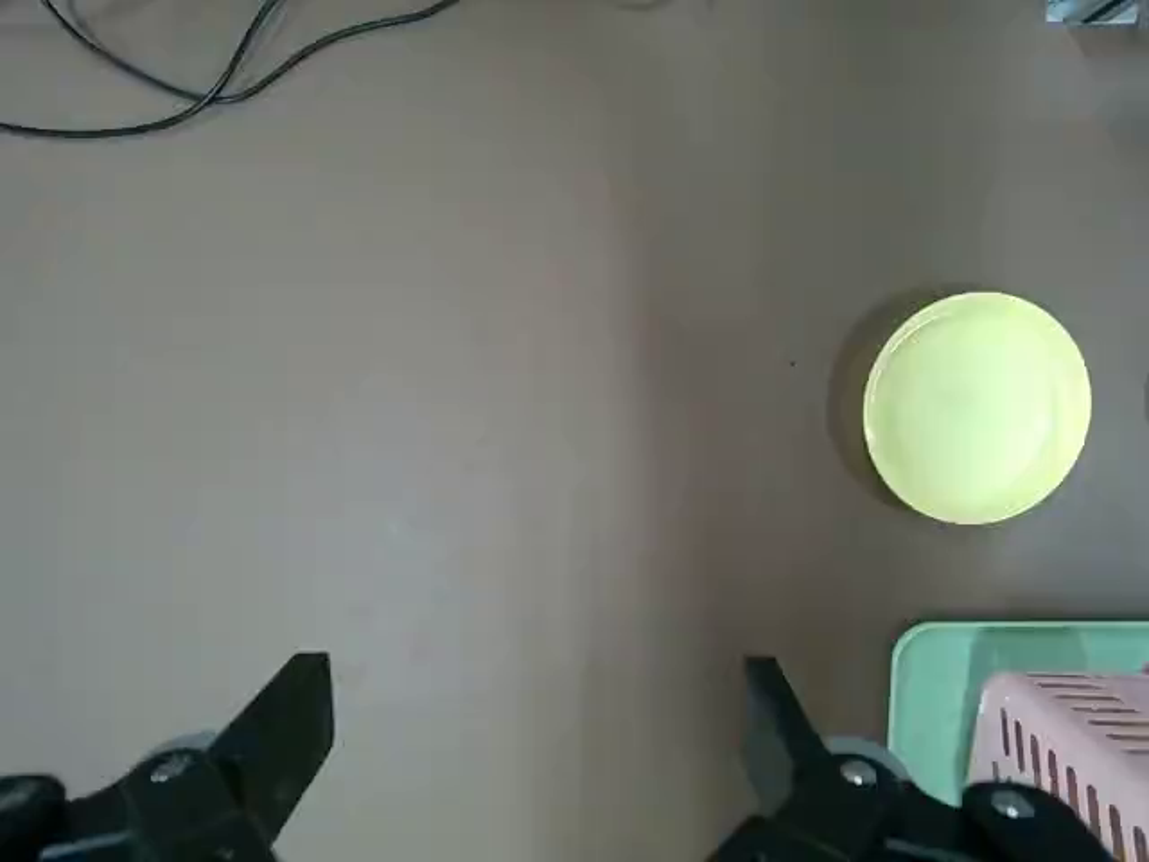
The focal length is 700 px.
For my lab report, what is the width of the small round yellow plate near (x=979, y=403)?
I'd put it at 18.6 centimetres.
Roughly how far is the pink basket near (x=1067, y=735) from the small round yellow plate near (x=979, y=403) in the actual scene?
Approximately 26.8 centimetres.
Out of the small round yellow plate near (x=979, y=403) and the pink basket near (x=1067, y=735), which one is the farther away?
The small round yellow plate, by depth.
